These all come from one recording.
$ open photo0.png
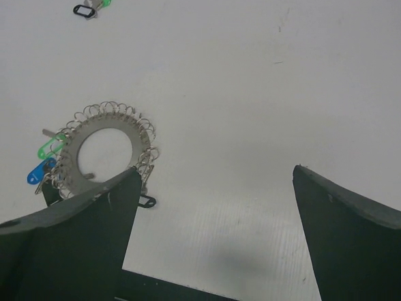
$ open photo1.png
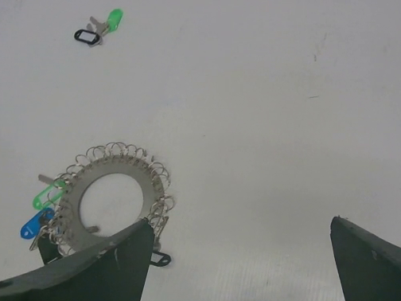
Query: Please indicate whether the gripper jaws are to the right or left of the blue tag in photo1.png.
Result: right
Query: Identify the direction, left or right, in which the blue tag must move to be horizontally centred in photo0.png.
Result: right
